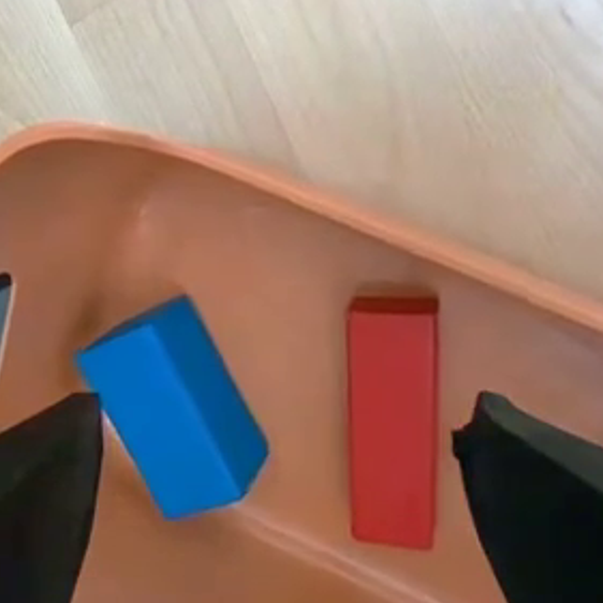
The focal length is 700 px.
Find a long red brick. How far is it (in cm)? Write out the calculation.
Pixel: (393, 419)
Edges: (348, 422), (438, 422)
Size in the image = 438 - 348 = 90 px
True size ≈ 2.5 cm
Distance from the camera = focal length × true size / size in the image = 700 × 2.5 / 90 = 19.4 cm
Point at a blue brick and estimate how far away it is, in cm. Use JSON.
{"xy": [172, 406], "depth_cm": 20.4}
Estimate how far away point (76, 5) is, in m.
0.21
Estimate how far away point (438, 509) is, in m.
0.22
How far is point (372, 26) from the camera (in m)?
0.18
